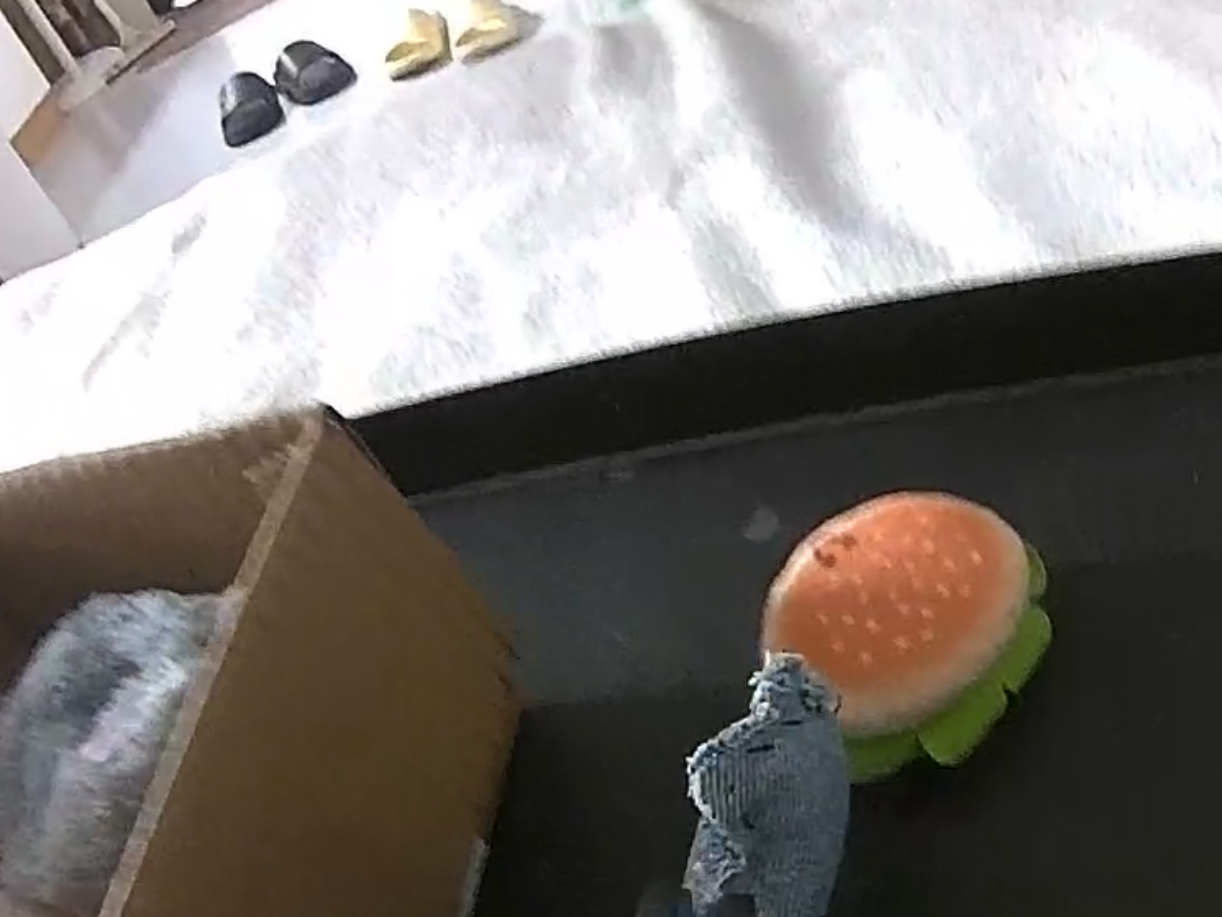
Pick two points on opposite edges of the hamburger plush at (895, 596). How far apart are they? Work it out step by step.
Real size ≈ 4.9 cm
Edge pixels: (839, 515), (989, 730)
Apparent size = sqrt((989 - 839)^2 + (730 - 515)^2) = 262 px
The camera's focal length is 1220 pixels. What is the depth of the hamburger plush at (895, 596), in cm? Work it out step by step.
Distance = focal length * real size / apparent size = 1220 * 4.9 / 262 = 22.8 cm
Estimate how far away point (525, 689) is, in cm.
26.6
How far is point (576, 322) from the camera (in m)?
0.37
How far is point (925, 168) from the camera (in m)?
0.35
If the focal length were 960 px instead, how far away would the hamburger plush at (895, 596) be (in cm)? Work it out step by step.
Distance = focal length * real size / apparent size = 960 * 4.9 / 262 = 18.0 cm
